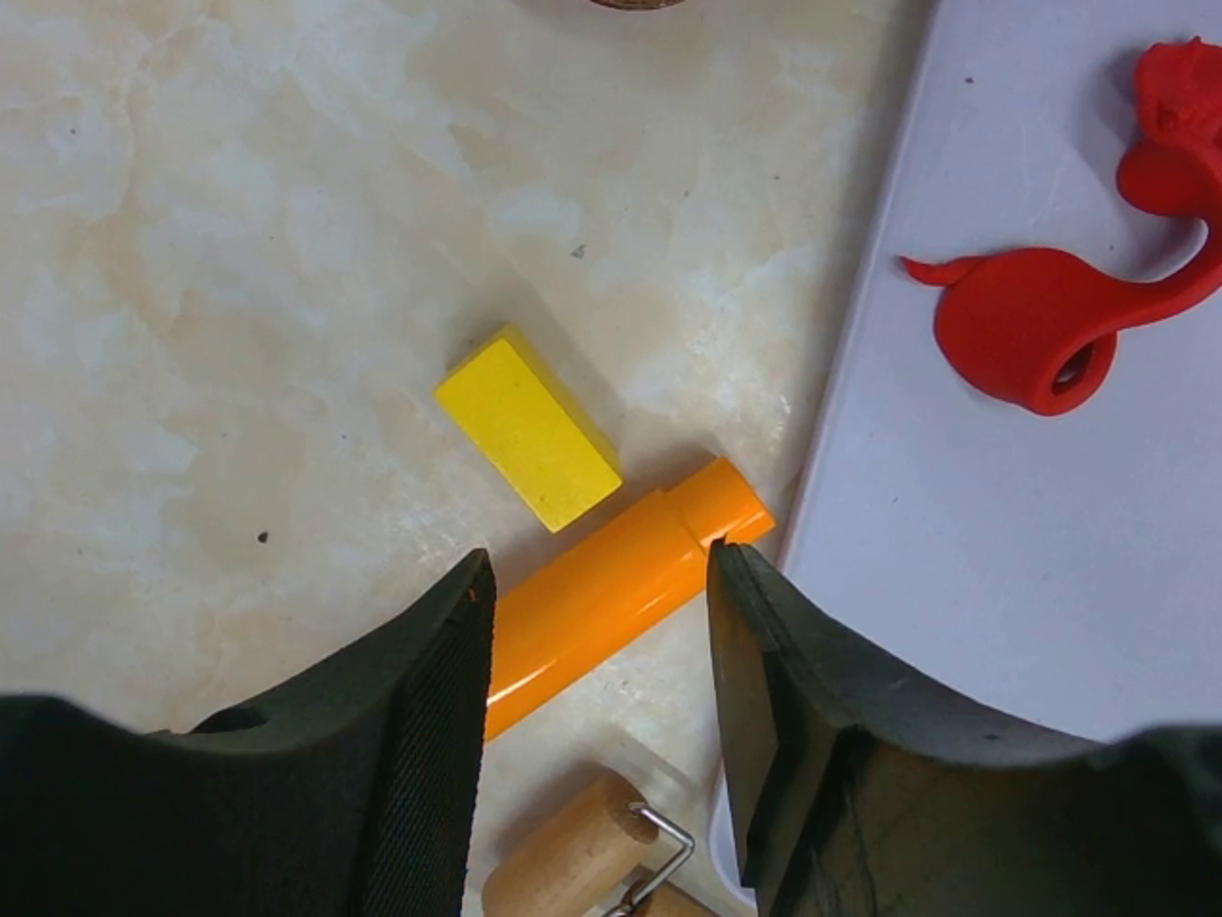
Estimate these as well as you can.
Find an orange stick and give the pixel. (x=621, y=583)
